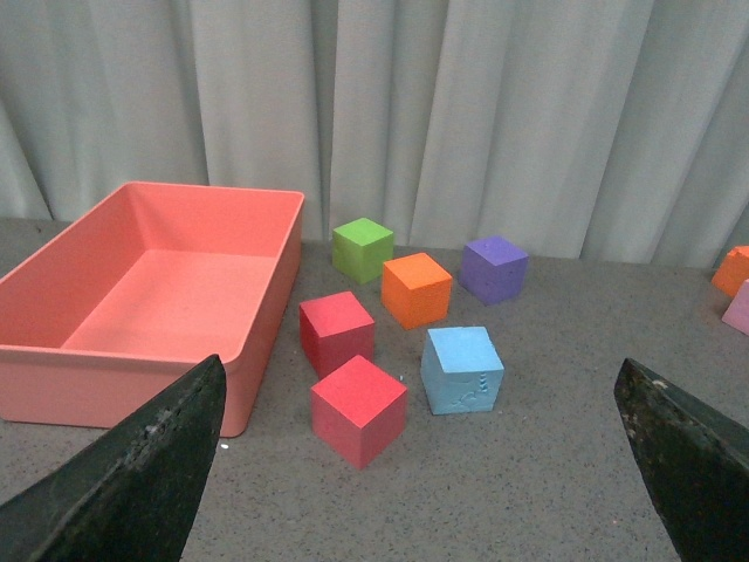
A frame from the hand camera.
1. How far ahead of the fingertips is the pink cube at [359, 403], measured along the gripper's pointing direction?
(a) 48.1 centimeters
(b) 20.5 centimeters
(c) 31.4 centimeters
b
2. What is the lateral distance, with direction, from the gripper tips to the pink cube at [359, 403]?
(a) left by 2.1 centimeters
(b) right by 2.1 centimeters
a
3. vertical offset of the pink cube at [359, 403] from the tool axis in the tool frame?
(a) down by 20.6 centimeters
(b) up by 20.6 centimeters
a
